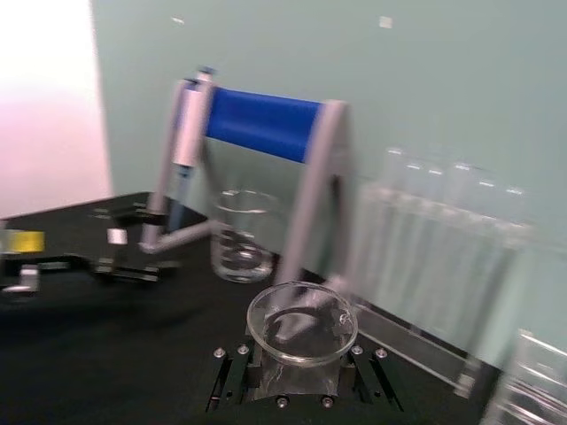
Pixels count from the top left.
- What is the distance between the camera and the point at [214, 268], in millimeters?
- About 530 millimeters.
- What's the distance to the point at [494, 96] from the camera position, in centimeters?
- About 33.6 centimeters.
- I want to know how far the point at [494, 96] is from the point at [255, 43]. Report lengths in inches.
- About 13.6 inches.
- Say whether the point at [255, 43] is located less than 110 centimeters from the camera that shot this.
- Yes.
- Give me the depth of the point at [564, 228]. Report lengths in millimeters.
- About 324 millimeters.
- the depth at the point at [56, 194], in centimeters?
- About 94.6 centimeters.
